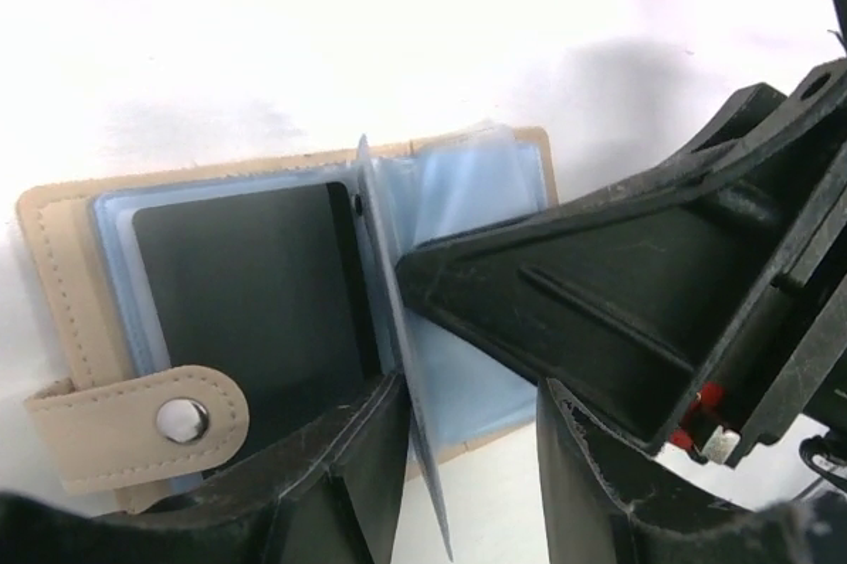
The tan card holder seen at (56, 277) sits toward which compass direction, east or west, if this photo was taken with the camera level and looking south? East
For 'the gripper does not have the black credit card seen at (251, 292) on its ___ side' to be inaccurate in the camera view, which word goes in the blank, right or left? Left
If the photo were flipped horizontally, which side would the tan card holder seen at (56, 277) be on, left or right? Right
